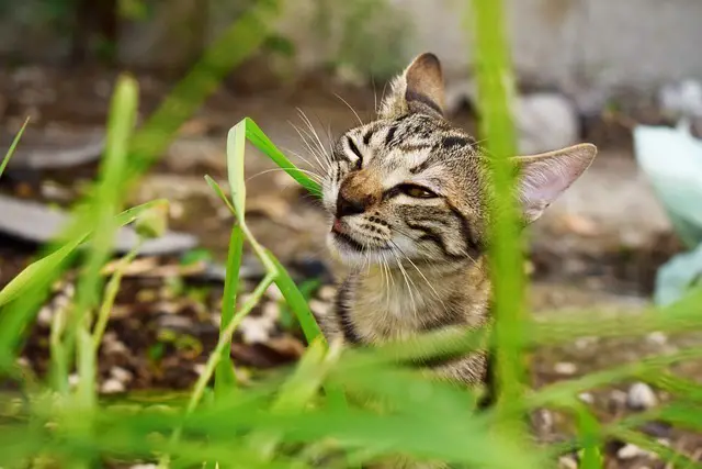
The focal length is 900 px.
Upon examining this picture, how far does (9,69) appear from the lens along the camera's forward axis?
17.9 feet

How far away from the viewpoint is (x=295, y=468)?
50 cm

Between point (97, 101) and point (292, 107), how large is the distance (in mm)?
1098

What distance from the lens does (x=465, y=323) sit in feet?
5.00

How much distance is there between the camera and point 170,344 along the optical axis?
2236 millimetres

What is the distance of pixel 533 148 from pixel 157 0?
261cm

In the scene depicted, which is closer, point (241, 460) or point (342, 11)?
point (241, 460)

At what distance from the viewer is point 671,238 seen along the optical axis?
11.2 ft

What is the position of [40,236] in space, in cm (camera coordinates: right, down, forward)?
(-93, 1, 270)

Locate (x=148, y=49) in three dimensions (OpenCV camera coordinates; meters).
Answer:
(-1.32, -1.20, 5.86)

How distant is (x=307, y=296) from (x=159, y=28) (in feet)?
13.3

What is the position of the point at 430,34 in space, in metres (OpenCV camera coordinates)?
(0.52, -1.31, 5.91)

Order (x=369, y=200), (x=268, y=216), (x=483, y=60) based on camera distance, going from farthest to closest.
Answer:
(x=268, y=216), (x=369, y=200), (x=483, y=60)

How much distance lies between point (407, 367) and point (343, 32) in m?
4.76

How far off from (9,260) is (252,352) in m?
0.83

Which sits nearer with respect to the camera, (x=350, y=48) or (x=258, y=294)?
(x=258, y=294)

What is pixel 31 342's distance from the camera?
213cm

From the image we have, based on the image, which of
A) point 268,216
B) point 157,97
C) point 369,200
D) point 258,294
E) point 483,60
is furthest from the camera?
point 157,97

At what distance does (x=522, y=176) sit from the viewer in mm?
1436

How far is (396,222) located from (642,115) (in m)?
4.37

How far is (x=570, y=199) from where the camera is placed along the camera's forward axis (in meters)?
4.07

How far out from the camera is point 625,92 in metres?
5.91
